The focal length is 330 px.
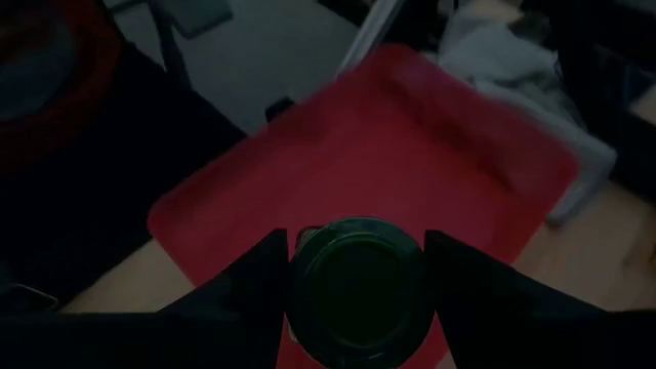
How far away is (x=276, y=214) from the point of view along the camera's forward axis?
28.2 centimetres

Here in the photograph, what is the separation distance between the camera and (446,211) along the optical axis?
0.943 ft

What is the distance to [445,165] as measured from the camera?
12.29 inches

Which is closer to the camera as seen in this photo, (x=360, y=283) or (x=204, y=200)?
(x=360, y=283)

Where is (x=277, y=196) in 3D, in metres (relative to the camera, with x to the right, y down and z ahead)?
(-0.046, 0.008, 0.290)

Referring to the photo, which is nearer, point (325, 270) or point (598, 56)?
point (325, 270)

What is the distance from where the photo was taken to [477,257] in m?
0.082

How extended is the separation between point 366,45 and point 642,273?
30.6 cm

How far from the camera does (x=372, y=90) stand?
32.6 centimetres

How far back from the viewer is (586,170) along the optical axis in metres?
0.279

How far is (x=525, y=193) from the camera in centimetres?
28.6

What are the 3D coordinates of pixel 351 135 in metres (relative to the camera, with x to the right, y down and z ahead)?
(0.021, -0.050, 0.325)

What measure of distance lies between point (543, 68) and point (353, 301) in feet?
1.082

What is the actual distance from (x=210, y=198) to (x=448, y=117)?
22.4 centimetres

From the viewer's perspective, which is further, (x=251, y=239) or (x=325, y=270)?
(x=251, y=239)

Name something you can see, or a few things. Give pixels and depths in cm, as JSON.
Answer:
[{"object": "green-lidded jar", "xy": [358, 276], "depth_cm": 9.3}]

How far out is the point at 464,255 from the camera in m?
0.084

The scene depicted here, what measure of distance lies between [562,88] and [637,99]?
13.3 cm
